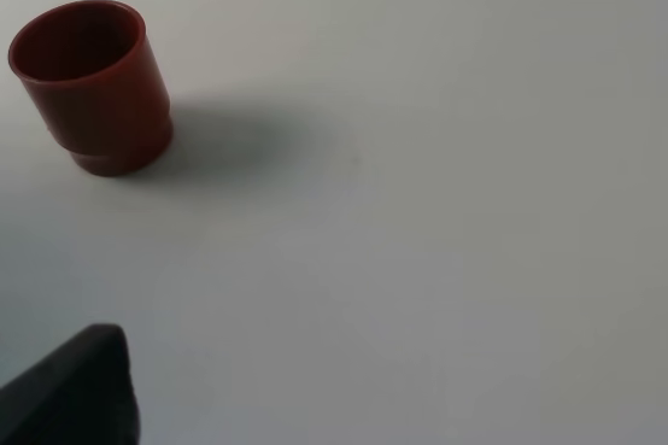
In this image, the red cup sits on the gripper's left.
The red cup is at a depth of 45 cm.
